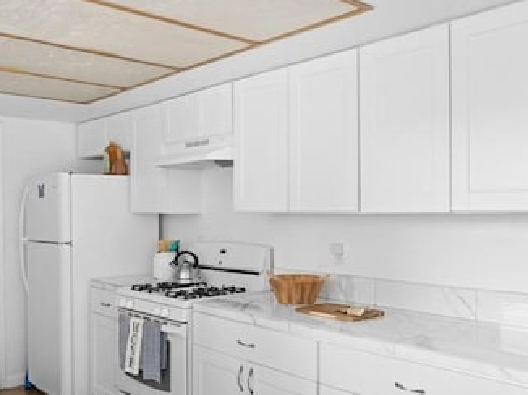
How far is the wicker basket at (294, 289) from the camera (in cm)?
320.9
